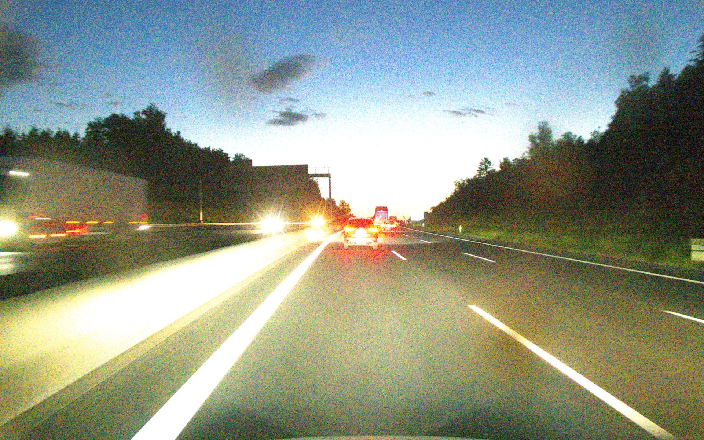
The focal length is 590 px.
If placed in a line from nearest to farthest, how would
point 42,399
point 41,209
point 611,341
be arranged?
1. point 42,399
2. point 611,341
3. point 41,209

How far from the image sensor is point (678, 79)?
57187 millimetres

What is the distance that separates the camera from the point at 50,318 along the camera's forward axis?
17.3ft

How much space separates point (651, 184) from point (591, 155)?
22597mm

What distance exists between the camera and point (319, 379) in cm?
577

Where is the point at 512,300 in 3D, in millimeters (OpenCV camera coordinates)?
(3095, 1604, 11819)

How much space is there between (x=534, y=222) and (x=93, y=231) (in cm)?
3691

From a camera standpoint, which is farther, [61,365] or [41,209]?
[41,209]

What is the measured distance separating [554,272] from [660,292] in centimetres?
516

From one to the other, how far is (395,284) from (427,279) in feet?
5.32

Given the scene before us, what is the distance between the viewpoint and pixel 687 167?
33.8m

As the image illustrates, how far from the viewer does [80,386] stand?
17.3 feet

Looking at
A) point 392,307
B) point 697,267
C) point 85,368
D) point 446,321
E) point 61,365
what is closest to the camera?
point 61,365

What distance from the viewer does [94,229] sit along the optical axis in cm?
3371

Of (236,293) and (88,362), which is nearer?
(88,362)

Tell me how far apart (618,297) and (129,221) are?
3326 cm

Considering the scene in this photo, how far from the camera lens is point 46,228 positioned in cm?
2873

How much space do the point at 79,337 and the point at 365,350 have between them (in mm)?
3103

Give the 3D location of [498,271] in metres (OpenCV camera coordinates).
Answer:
(4.51, 1.68, 18.97)

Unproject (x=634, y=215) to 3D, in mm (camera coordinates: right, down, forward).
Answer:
(16737, -50, 35860)

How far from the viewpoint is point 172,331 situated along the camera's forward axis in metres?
7.99

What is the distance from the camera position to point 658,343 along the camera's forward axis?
7787 millimetres

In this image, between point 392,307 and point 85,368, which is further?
point 392,307
